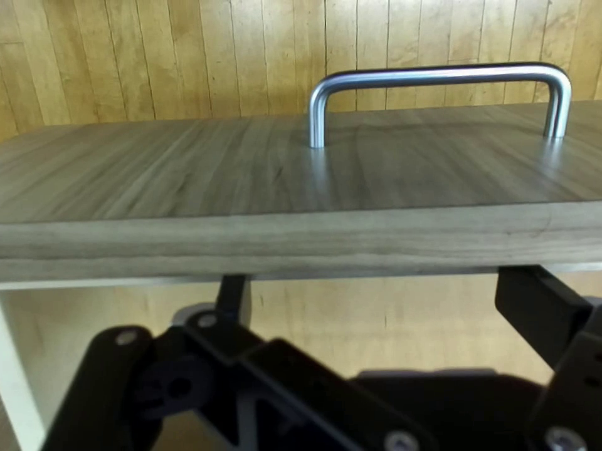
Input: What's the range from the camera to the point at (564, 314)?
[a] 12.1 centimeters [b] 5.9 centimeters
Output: [a]
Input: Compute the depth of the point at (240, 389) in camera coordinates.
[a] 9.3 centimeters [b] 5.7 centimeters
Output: [a]
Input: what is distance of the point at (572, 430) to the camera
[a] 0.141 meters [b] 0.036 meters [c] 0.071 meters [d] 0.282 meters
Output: [c]
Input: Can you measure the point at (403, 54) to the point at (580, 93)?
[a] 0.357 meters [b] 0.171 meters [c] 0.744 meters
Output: [a]
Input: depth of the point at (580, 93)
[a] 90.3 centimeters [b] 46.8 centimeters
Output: [a]
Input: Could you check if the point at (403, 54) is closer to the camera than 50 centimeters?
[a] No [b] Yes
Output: [a]
